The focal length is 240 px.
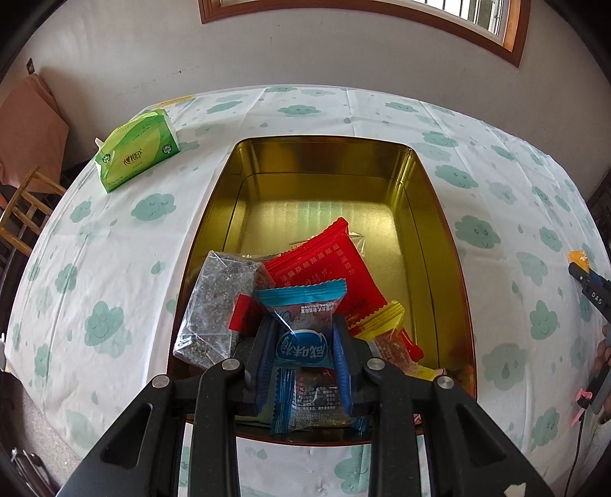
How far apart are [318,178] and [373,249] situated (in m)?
0.097

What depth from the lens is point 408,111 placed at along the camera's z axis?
0.347 m

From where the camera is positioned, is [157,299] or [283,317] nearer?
[283,317]

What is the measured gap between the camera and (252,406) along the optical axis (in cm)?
6.3

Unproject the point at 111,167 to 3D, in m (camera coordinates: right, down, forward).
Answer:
(-0.275, -0.132, 0.232)

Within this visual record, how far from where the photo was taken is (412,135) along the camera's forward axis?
0.297m

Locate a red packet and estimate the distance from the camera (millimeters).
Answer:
(328, 268), 137 millimeters

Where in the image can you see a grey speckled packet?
(214, 310)

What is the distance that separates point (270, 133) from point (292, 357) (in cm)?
29.3

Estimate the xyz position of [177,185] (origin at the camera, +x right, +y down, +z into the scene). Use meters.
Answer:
(-0.154, -0.091, 0.247)

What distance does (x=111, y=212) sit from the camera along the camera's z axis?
0.234 m

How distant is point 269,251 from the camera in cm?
19.6

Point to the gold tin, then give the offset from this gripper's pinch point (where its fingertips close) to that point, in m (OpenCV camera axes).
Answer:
(435, 214), offset (0.102, -0.070, 0.029)

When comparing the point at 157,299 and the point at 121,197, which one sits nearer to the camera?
the point at 157,299

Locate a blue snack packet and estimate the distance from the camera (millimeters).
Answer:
[302, 344], 104 millimeters

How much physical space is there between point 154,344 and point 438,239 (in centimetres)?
24.0

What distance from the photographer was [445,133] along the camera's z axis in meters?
0.309

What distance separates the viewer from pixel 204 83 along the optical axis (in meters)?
0.887

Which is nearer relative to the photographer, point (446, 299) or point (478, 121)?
point (446, 299)

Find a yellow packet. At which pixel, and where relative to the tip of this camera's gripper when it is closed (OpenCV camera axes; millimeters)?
(382,321), offset (46, 1, -2)

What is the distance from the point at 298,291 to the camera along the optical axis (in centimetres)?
11.4

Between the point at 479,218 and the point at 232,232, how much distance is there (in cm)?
26.8

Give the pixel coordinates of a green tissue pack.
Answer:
[138,153]
